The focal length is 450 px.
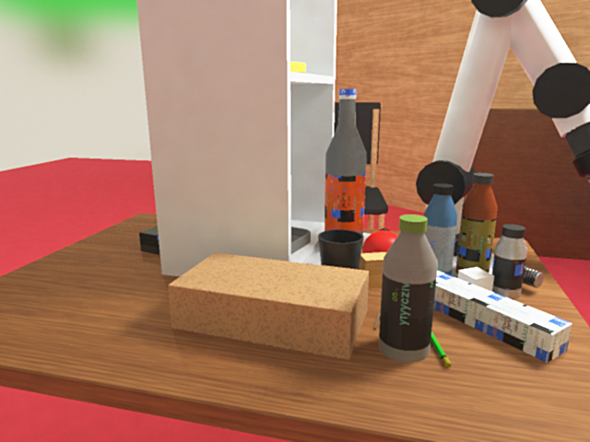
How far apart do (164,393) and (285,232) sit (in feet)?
0.965

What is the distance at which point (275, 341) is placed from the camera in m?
0.545

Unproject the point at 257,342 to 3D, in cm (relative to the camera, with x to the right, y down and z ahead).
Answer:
(-4.6, 14.9, 55.3)

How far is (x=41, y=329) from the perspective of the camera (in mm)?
590

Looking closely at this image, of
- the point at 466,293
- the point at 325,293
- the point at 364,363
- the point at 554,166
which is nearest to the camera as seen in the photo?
the point at 364,363

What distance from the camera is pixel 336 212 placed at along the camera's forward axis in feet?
2.741

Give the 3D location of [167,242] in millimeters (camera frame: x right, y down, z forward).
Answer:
(-211, 36, 742)

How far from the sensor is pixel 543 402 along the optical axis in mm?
449

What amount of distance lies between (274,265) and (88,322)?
0.855 feet

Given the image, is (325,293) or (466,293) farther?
(466,293)

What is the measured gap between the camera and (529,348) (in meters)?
0.528

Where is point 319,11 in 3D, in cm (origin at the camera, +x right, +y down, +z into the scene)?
(4.9, -41.7, 89.3)

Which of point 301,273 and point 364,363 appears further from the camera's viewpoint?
point 301,273

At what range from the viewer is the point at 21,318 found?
0.619 metres

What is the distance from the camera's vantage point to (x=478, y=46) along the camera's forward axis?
2.432 feet

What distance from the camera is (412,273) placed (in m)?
0.485

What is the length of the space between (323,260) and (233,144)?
216 millimetres

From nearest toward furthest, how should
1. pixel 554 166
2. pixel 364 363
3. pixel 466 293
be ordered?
pixel 364 363, pixel 466 293, pixel 554 166

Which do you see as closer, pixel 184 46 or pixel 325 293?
pixel 325 293

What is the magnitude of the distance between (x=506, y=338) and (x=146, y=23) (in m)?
0.647

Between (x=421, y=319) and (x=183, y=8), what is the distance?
0.518 metres

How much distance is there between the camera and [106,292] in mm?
697

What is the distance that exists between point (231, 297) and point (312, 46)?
591 mm
